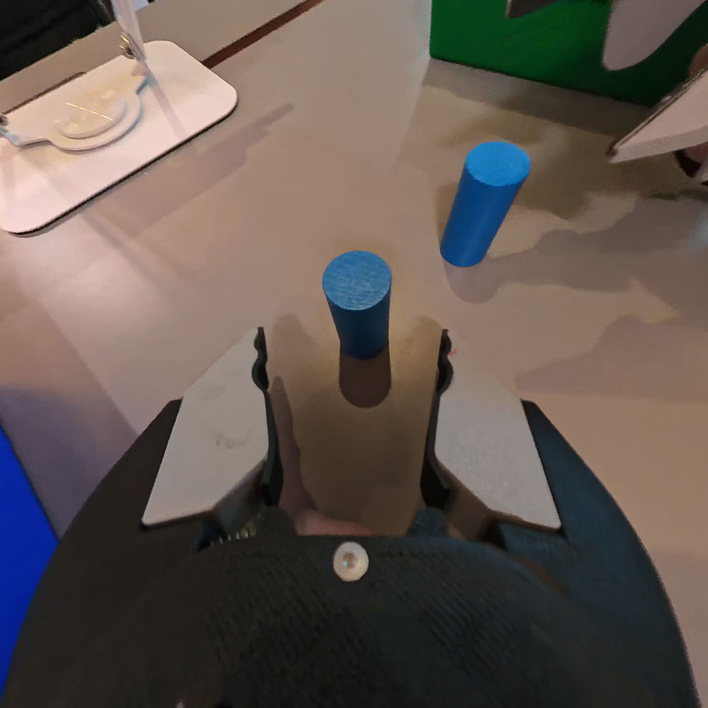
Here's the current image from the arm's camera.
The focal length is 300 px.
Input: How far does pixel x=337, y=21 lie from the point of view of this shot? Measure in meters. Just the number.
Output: 0.310
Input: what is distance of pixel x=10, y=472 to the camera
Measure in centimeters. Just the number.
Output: 15.8
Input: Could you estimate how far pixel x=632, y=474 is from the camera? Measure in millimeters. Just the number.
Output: 143
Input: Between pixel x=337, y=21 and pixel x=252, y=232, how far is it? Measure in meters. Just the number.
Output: 0.280
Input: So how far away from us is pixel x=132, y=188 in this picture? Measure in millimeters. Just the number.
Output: 244
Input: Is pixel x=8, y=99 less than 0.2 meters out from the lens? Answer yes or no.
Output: No
